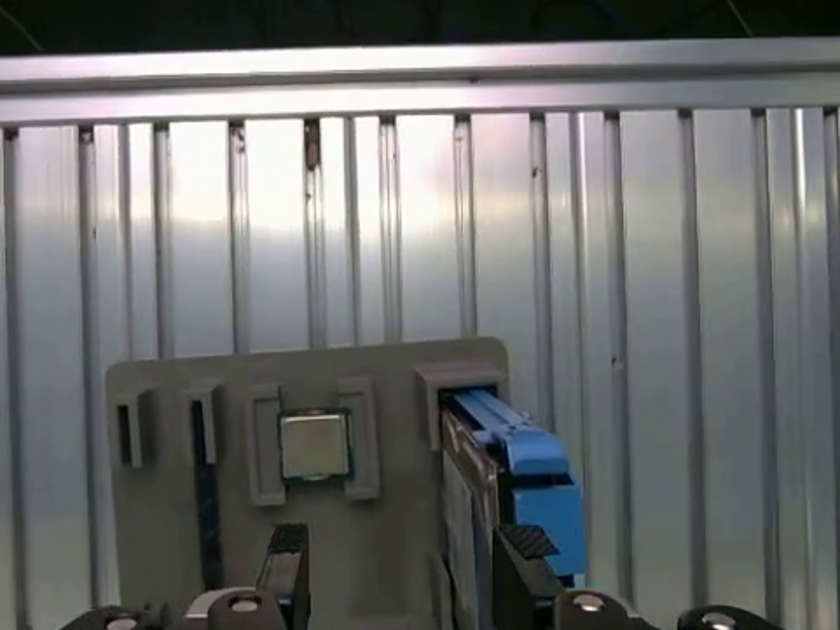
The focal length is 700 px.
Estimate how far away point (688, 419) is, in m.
0.367
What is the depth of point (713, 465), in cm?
36.6
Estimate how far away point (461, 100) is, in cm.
36.6
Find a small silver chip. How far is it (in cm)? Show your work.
Location: (313, 433)
Opposite edges: (315, 410), (315, 479)
Size in pixels = 479 − 410 = 69 px
Actual size ≈ 3.4 cm
Distance from the camera = focal length × actual size ÷ size in pixels = 700 × 3.4 ÷ 69 = 34.5 cm
